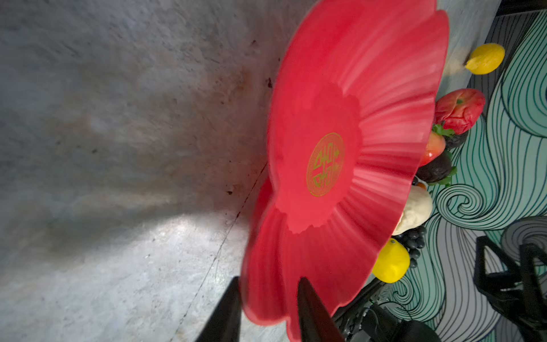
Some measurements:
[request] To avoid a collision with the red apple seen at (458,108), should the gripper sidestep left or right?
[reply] Left.
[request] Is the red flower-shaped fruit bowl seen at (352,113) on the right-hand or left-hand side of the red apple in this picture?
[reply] Left.
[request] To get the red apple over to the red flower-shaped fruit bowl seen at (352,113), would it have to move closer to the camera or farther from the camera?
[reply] Closer.
